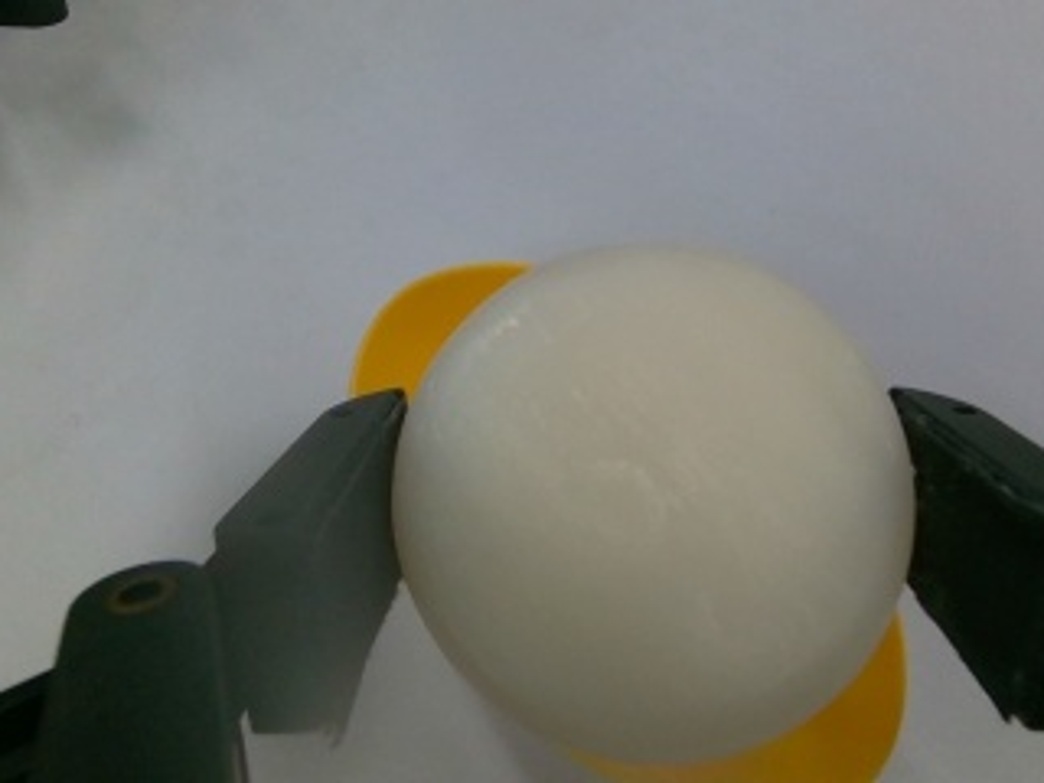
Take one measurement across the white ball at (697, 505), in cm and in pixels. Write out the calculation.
True size ≈ 6.1 cm
Edges: (396, 505), (911, 505)
Size in pixels = 911 - 396 = 515 px
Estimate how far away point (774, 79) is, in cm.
23.8
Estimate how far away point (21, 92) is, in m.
0.287
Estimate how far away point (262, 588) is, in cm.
6.6
